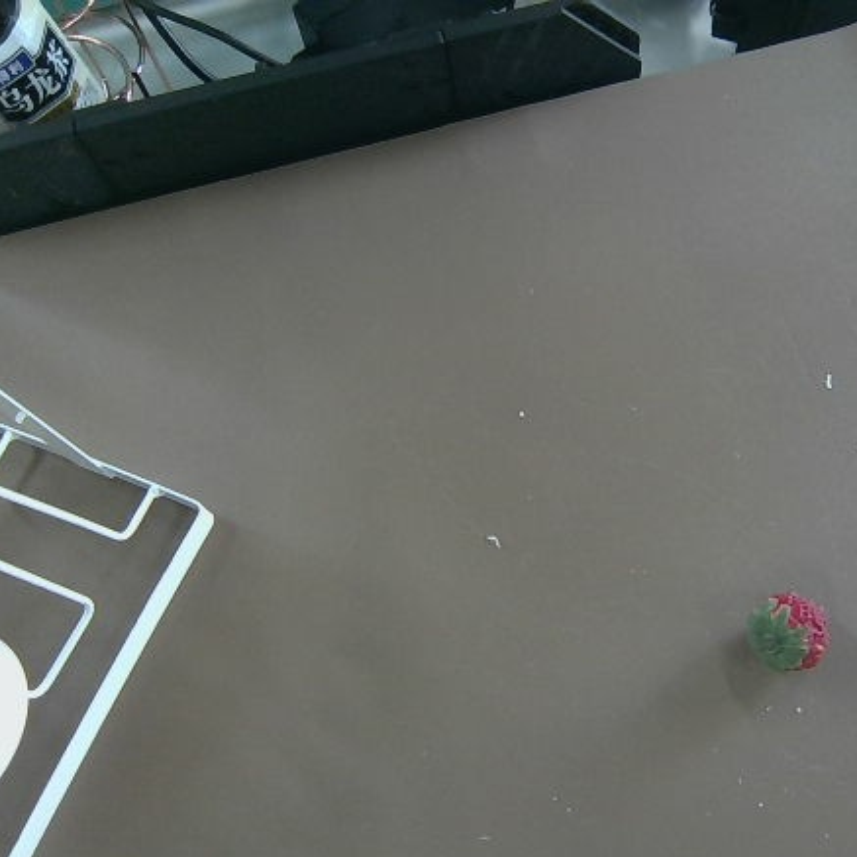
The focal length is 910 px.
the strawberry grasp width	31 mm
